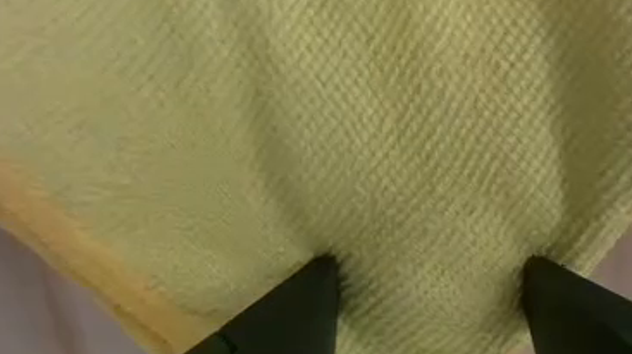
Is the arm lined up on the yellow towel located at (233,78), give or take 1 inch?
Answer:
no
